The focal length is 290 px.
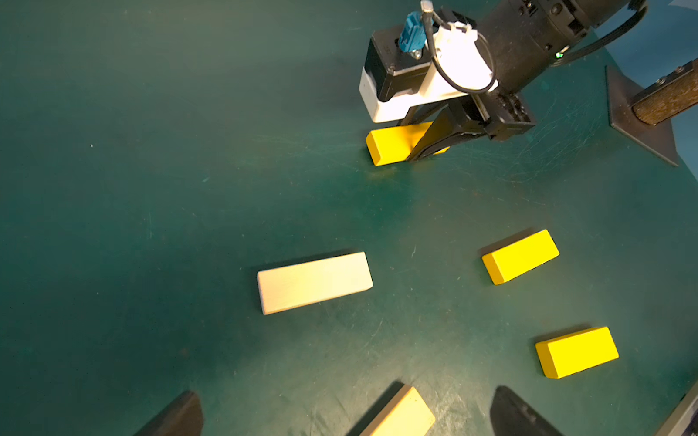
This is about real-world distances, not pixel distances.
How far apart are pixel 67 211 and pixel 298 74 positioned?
0.209m

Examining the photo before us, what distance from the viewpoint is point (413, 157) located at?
28.2cm

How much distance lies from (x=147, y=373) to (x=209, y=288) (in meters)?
0.057

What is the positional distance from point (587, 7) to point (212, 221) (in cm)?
27.7

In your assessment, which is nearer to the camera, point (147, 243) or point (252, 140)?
point (147, 243)

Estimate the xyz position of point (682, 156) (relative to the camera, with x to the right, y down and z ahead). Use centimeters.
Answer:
(52.8, -9.3, 46.4)

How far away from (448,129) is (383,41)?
0.299 feet

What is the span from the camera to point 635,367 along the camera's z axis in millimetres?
311

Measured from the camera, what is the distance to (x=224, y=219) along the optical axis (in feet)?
0.739

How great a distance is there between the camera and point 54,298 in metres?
0.181

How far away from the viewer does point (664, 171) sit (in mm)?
438

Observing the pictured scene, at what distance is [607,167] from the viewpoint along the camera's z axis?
397 mm

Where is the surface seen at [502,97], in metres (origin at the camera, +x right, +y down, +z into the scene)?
(0.116, -0.085, 0.221)

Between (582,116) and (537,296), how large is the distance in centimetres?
27.8

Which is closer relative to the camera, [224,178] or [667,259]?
[224,178]

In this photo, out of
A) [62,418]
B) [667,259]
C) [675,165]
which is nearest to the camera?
[62,418]

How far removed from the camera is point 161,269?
0.666 feet

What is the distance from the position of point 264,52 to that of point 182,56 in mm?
72

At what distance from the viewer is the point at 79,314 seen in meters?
0.183

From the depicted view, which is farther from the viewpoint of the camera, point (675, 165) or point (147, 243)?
point (675, 165)

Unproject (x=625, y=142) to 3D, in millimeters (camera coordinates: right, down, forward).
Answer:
(404, -105, 429)

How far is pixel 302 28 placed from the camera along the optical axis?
303 millimetres

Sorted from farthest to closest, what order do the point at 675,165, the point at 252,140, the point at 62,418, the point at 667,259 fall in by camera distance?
the point at 675,165, the point at 667,259, the point at 252,140, the point at 62,418
